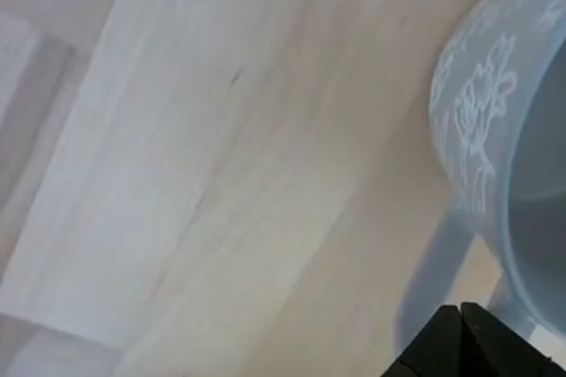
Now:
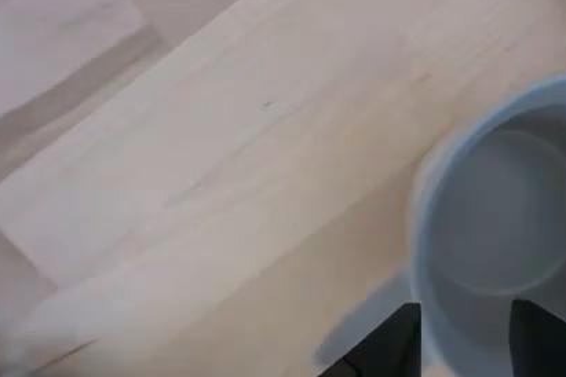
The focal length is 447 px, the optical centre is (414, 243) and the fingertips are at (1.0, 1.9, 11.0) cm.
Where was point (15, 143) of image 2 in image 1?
out of view
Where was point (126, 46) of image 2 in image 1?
[36, 73]
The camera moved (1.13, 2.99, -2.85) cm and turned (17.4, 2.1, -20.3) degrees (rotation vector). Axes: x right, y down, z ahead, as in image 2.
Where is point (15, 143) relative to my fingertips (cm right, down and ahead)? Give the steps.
Same point in image 1: out of view, so can't triangulate
Depth: about 17.1 cm
Right of the camera: about -15.5 cm
Down from the camera: about -3.9 cm
From the fingertips = (right, down, depth) - fingertips = (-15.5, -3.9, 17.1) - (1.0, 1.9, 11.0) = (-16.5, -5.8, 6.1) cm
Between the fingers? no
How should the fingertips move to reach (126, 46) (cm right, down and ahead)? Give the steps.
Same point in image 1: (36, 73)
Lens distortion: small
With the camera's turn undone = (36, 73) rotated by (-17.4, -2.1, 20.3) degrees = (103, 100)
Shift in y = 100 - 46 = 54 px
Pixels from centre = 100 - 243 = -143 px
Depth = (focal length * move down - pixels from centre * move ahead) / shift = (447 * 2.99 - (-143) * (-2.85)) / 54 = (1336.53 - 407.55) / 54 = 928.98 / 54 = 17.2 cm
Right of the camera: about -11.2 cm
Down from the camera: about -7.8 cm
From the fingertips = (right, down, depth) - fingertips = (-11.2, -7.8, 17.2) - (1.0, 1.9, 11.0) = (-12.2, -9.7, 6.2) cm
Between the fingers? no
